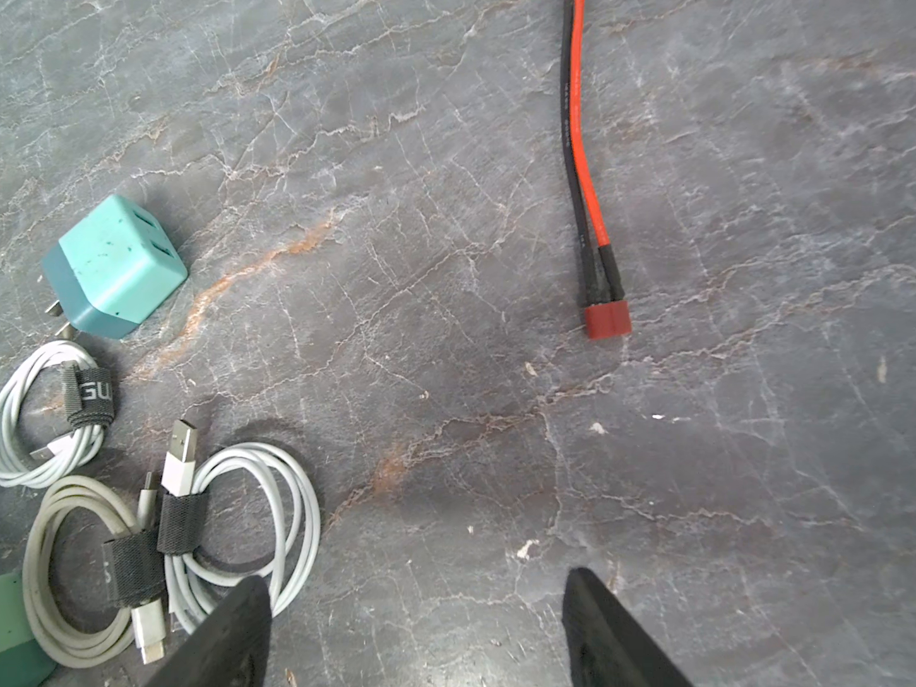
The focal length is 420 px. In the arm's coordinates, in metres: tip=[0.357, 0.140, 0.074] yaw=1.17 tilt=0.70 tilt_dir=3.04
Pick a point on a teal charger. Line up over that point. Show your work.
Teal charger: at (115, 269)
Where the gripper would land: (454, 551)
Offset right in the picture ≈ -0.135 m
Offset up in the picture ≈ 0.101 m
Picture right, in the arm's axes = (cos(yaw), sin(yaw)) = (cos(1.17), sin(1.17)) = (0.390, 0.921)
Picture up, in the arm's axes = (-sin(yaw), cos(yaw)) = (-0.921, 0.390)
Move = offset right * picture right + offset up * picture up = -0.135 * (0.390, 0.921) + 0.101 * (-0.921, 0.390) = (-0.146, -0.085) m
Target = tip + move = (0.357, 0.140) + (-0.146, -0.085) = (0.211, 0.055) m
Distance to move = sqrt((-0.146)^2 + (-0.085)^2) = 0.169 m
Lined up already (within 0.02 m)? 0.169 >= 0.02, so no
